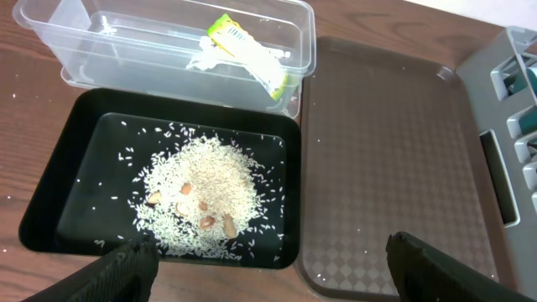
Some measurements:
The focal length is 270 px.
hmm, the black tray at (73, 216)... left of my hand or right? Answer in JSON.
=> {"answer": "left"}
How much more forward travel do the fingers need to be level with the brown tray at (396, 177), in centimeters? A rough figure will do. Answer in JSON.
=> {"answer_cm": 27}
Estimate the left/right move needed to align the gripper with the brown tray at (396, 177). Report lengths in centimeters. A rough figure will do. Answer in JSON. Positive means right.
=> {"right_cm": 18}
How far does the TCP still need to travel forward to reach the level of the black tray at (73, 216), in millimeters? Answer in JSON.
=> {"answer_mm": 163}
